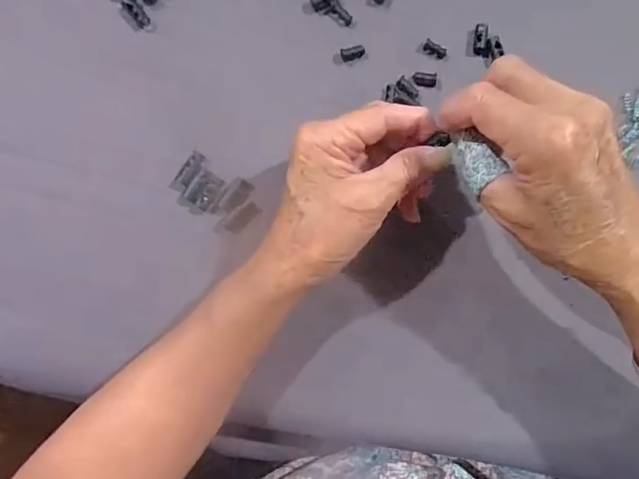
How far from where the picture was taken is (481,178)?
0.235 m

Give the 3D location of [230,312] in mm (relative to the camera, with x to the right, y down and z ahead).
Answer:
(-47, 41, 263)

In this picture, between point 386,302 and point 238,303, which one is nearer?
point 238,303

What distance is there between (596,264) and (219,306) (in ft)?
0.651

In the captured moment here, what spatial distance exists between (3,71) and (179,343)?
223mm

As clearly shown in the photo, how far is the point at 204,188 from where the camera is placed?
0.326 metres

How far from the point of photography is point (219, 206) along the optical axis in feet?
1.069

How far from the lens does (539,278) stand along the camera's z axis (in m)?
0.311

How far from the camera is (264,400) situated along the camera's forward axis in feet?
1.004

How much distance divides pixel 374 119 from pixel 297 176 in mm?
53

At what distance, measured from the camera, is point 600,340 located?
0.992ft

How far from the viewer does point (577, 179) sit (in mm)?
194

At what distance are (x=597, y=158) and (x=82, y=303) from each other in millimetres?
375

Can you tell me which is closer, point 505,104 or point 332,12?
point 505,104

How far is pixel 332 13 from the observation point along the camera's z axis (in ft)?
1.111

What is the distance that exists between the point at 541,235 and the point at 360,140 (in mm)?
111

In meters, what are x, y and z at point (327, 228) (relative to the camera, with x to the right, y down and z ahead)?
(0.006, -0.005, 0.251)

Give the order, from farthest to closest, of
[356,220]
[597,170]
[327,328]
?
[327,328], [356,220], [597,170]

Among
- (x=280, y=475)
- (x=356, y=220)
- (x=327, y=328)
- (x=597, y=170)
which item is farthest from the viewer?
(x=280, y=475)

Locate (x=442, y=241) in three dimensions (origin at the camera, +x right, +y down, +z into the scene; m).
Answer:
(0.086, 0.002, 0.311)

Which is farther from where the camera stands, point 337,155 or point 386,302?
point 386,302

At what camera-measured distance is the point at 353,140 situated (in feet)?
0.856

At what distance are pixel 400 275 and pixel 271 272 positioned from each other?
0.316ft
